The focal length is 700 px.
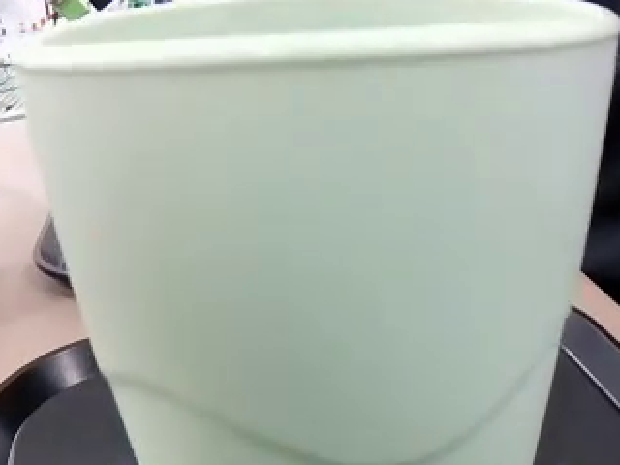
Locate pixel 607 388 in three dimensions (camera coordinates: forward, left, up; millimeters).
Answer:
(263, -121, -63)

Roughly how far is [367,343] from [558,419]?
20.6 centimetres

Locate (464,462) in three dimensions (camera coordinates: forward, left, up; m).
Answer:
(0.089, -0.021, -0.031)

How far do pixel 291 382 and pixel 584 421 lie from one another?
20.9 centimetres

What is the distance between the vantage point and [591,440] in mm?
238

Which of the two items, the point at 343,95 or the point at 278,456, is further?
the point at 278,456

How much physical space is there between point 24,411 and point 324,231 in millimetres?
251

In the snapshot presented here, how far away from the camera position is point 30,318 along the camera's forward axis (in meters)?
0.363

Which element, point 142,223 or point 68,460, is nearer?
point 142,223

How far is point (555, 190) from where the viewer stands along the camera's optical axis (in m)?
0.077

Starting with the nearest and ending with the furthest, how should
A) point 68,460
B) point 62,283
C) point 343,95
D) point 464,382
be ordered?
point 343,95, point 464,382, point 68,460, point 62,283

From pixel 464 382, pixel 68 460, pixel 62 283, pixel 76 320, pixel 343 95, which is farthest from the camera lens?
pixel 62 283

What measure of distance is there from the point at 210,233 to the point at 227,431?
0.028 metres

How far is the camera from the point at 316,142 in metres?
0.063

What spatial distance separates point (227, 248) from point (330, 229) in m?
0.011

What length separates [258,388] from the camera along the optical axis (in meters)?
0.080

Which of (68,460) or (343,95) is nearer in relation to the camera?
(343,95)

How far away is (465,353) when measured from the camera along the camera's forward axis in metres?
0.080

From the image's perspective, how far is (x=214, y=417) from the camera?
0.276 ft

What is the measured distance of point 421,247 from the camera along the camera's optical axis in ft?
0.234

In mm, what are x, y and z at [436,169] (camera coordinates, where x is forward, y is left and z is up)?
(67, -12, 6)

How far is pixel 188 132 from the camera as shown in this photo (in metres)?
0.063

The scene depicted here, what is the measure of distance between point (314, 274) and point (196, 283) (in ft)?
0.043
